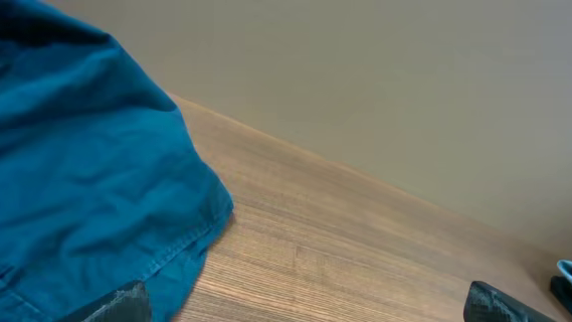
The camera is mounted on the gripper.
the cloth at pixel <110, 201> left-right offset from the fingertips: 159 mm to the left
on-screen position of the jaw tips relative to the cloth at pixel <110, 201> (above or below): below
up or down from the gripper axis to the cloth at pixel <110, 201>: down
